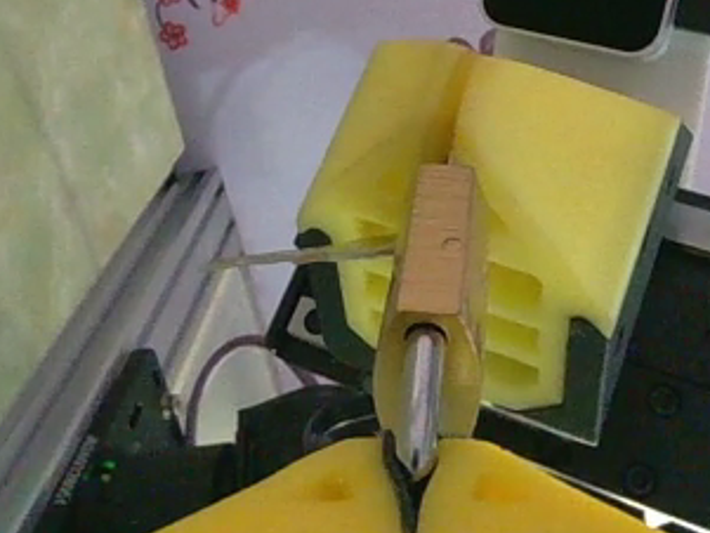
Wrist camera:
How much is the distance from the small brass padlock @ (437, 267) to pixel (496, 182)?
1.2 inches.
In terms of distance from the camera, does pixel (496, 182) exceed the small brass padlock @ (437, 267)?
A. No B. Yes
B.
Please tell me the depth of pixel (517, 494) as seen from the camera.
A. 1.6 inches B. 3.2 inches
B.
